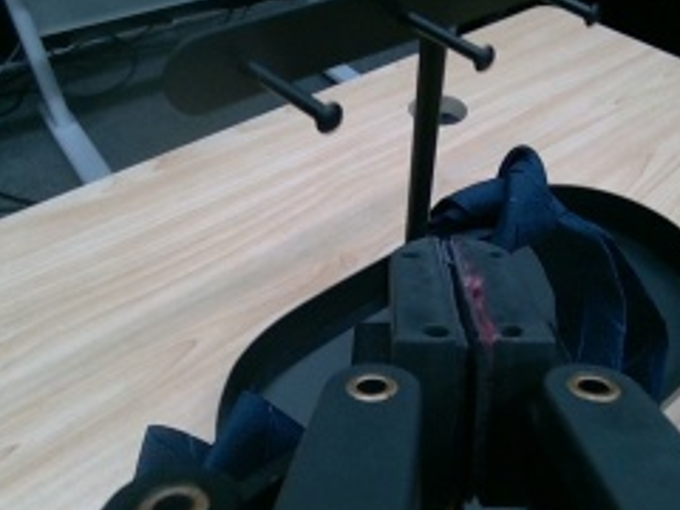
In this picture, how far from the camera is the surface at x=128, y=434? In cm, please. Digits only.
31.1
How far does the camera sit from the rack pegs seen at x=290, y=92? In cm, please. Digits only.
17.7
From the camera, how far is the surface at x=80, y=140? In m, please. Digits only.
1.552
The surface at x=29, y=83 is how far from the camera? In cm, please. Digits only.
183.2
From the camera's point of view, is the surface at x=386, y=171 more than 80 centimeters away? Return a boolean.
False
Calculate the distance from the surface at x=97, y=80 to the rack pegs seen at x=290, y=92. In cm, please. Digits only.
185.4
